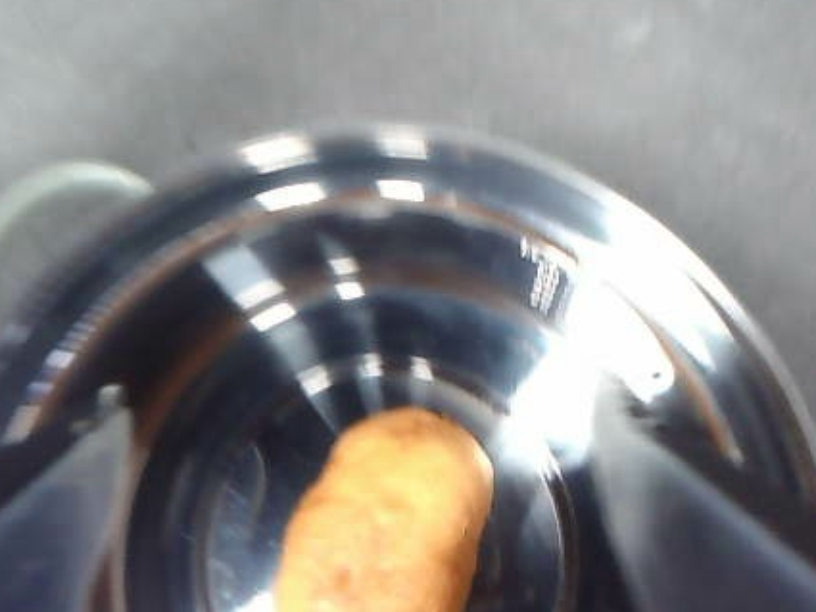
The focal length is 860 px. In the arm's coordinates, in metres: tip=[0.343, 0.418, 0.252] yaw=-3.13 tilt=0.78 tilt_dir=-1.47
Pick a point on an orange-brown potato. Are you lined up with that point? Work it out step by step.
Orange-brown potato: pixel (386, 547)
Where the gripper would land if it went straight down: (402, 515)
Gap right in the picture: about -0.005 m
Gap up in the picture: about -0.010 m
Picture right, in the arm's axes = (cos(yaw), sin(yaw)) = (cos(-3.13), sin(-3.13)) = (-1.000, -0.012)
Picture up, in the arm's axes = (-sin(yaw), cos(yaw)) = (0.012, -1.000)
Move = gap right * picture right + gap up * picture up = -0.005 * (-1.000, -0.012) + (-0.010) * (0.012, -1.000) = (0.005, 0.010) m
New position = tip + move = (0.343, 0.418) + (0.005, 0.010) = (0.348, 0.428) m
Distance to move = sqrt(0.005^2 + 0.010^2) = 0.011 m
Lined up (within 0.02 m)? 0.011 < 0.02, so yes
